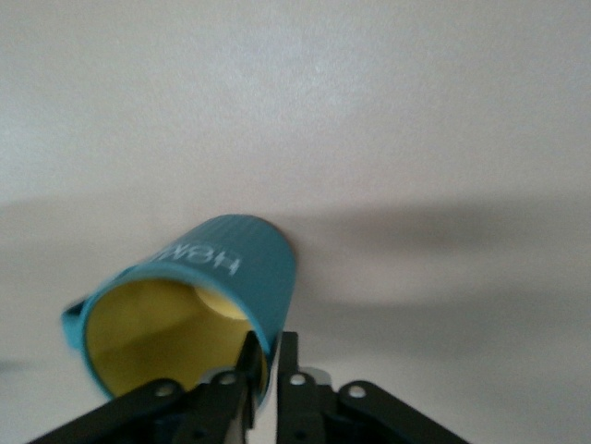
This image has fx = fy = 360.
[INFO] farther item, the cup at (231, 268) vs the point at (223, 184): The point at (223, 184)
[INFO] the wall at (268, 348) ↔ the point at (486, 182) distance: 15.4 centimetres
[INFO] farther object (the wall at (268, 348) | the point at (384, 252)): The point at (384, 252)
